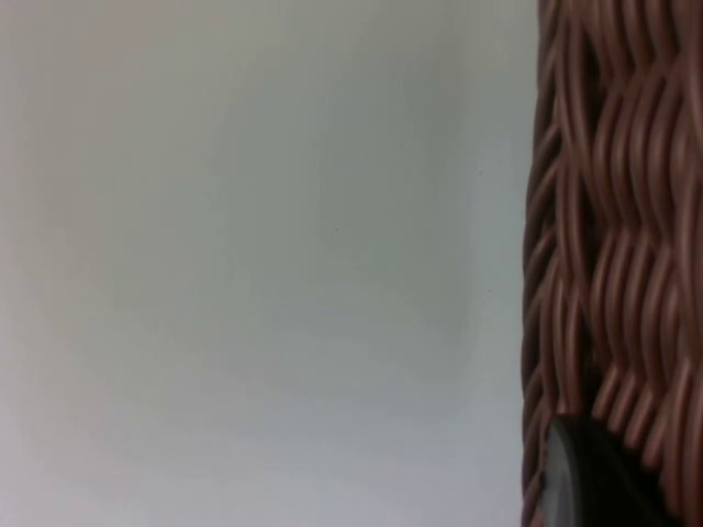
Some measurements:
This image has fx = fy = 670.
How far is pixel [67, 358] from me, looking through this camera?
A: 30.1 cm
B: 8.2 cm
C: 15.7 cm
D: 57.9 cm
A
How far is pixel [136, 277] from me, looking through this camera?
A: 7.6 cm
B: 31.1 cm
C: 15.3 cm
B
How far is pixel [296, 340] from me, looking through this camera?
A: 34.1 cm
B: 19.1 cm
A
How far is pixel [290, 54] from me, looking through this camera?
A: 33.5 cm
B: 55.7 cm
A
How far is pixel [63, 443] from me, looking through this camera?
A: 30.2 cm
B: 19.3 cm
C: 47.3 cm
D: 12.3 cm
A
